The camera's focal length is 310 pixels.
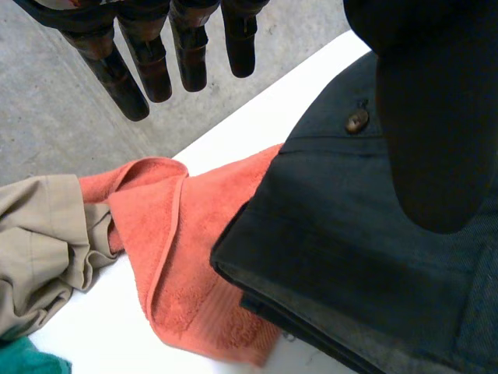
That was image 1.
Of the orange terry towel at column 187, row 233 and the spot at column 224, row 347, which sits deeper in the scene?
The orange terry towel at column 187, row 233.
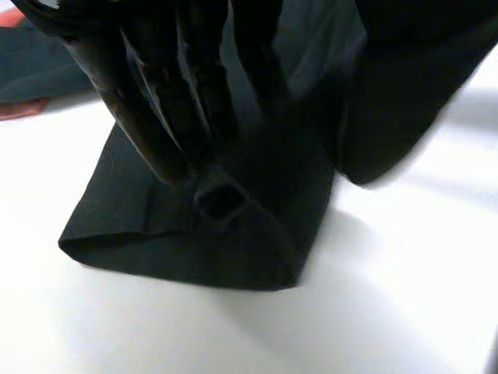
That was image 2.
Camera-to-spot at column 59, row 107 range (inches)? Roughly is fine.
12 in.
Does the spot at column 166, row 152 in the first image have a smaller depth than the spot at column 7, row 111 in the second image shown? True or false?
False.
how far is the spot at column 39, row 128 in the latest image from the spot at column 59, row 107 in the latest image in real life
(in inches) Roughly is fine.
1 in.
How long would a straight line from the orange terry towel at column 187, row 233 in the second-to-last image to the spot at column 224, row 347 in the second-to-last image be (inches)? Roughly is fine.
5 in.
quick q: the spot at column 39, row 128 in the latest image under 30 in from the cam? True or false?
True.
